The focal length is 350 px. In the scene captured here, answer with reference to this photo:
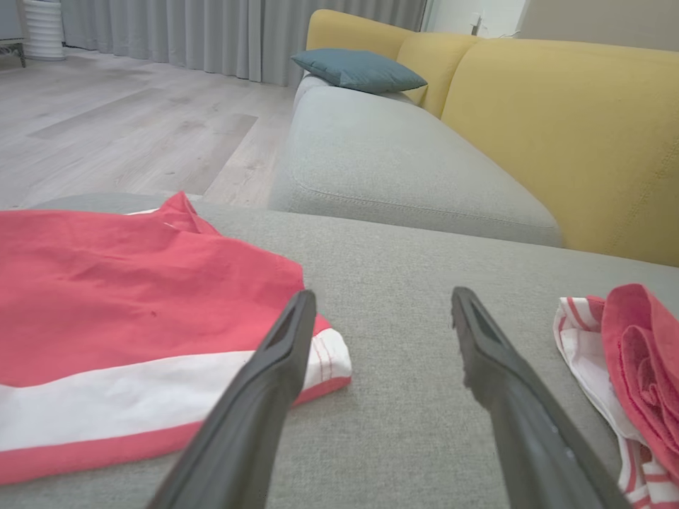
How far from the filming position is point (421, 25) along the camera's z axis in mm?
3139

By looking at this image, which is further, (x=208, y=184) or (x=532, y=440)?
(x=208, y=184)

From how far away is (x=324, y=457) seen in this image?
164 millimetres

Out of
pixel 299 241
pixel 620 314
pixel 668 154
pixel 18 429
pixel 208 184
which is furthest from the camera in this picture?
pixel 208 184

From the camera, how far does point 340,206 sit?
55.8cm

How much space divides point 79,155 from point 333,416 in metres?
1.54

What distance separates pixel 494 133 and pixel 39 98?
6.956 ft

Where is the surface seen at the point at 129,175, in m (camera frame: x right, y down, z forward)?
(-0.705, -0.266, 1.257)

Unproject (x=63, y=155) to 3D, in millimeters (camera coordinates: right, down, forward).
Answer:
(-966, -348, 1312)

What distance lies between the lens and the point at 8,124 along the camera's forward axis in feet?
4.86

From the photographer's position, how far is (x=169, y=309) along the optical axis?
210mm

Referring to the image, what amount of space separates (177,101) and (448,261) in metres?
2.37

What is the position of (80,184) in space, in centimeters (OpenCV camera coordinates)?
(-79.0, -21.3, 114.3)

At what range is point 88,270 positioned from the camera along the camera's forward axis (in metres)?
0.21

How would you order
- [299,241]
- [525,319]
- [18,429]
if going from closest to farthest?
[18,429], [525,319], [299,241]

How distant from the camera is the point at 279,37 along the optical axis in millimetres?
3262

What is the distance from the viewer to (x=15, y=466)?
0.478 ft

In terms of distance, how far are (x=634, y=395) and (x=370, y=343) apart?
0.15 metres

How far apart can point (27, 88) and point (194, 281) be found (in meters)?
2.47

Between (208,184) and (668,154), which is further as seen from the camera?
(208,184)

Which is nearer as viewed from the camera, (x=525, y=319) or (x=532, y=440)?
(x=532, y=440)

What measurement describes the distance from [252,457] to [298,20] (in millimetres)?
3808

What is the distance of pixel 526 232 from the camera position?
602 mm
